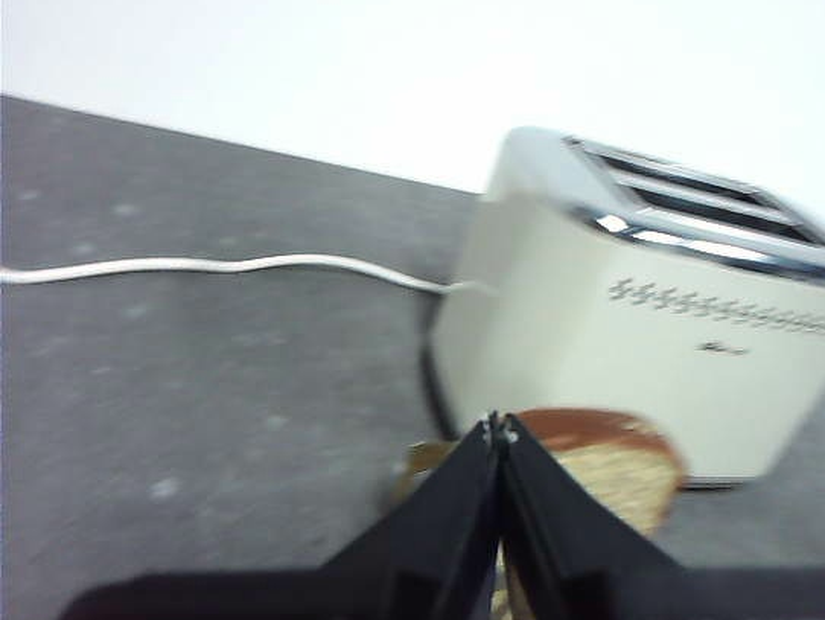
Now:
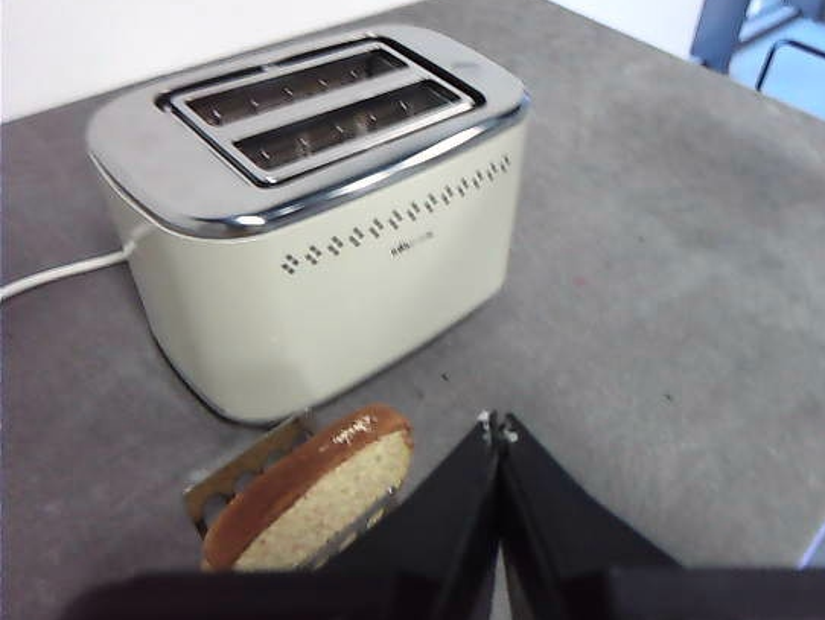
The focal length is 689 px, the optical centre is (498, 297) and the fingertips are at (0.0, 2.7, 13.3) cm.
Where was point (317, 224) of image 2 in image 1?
[663, 264]
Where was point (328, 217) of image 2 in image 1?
[676, 263]
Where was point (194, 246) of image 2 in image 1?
[552, 222]
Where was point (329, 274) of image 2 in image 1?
[640, 326]
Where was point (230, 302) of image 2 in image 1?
[546, 298]
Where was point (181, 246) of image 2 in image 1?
[544, 223]
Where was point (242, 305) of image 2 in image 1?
[554, 307]
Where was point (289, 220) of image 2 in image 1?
[642, 246]
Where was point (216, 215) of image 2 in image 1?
[589, 206]
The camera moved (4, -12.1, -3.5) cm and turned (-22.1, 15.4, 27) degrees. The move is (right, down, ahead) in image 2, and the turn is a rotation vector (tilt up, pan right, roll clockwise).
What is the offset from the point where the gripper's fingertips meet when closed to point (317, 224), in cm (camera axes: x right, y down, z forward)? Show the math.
Same point in image 1: (663, 264)
Lens distortion: small
Corrected for the turn = (663, 264) rotated by (22.1, -15.4, -27) degrees = (385, -45)
Shift in y = -45 - 224 = -269 px
Pixels from centre = -45 - 297 = -342 px
Depth = (focal length * move down - pixels from centre * move ahead) / shift = (689 * (-12.1) - (-342) * (-3.5)) / (-269) = (-8336.9 - 1197) / (-269) = -9533.9 / (-269) = 35.4 cm
Right of the camera = (x - centre x) * depth / focal length = (317 - 498) * 35.4 / 689 = -9.3 cm
Down from the camera = (y - centre y) * depth / focal length = (224 - 297) * 35.4 / 689 = -3.8 cm
From the fingertips = (right, down, depth) - fingertips = (-9.3, -3.8, 35.4) - (0.0, 2.7, 13.3) = (-9.3, -6.5, 22.1) cm
Between the fingers? no
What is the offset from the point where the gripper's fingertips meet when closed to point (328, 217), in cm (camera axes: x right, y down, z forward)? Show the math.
Same point in image 1: (676, 263)
Lens distortion: small
Corrected for the turn = (676, 263) rotated by (22.1, -15.4, -27) degrees = (397, -52)
Shift in y = -52 - 217 = -269 px
Pixels from centre = -52 - 297 = -349 px
Depth = (focal length * move down - pixels from centre * move ahead) / shift = (689 * (-12.1) - (-349) * (-3.5)) / (-269) = (-8336.9 - 1221.5) / (-269) = -9558.4 / (-269) = 35.5 cm
Right of the camera = (x - centre x) * depth / focal length = (328 - 498) * 35.5 / 689 = -8.8 cm
Down from the camera = (y - centre y) * depth / focal length = (217 - 297) * 35.5 / 689 = -4.1 cm
From the fingertips = (right, down, depth) - fingertips = (-8.8, -4.1, 35.5) - (0.0, 2.7, 13.3) = (-8.8, -6.8, 22.2) cm
Between the fingers? no
